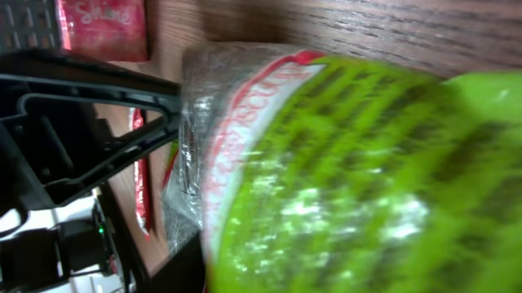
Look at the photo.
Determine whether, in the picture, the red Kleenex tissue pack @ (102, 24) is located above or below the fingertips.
Above

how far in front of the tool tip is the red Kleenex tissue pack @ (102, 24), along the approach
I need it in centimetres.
About 12.3 centimetres

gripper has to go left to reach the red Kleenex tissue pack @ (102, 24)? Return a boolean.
True

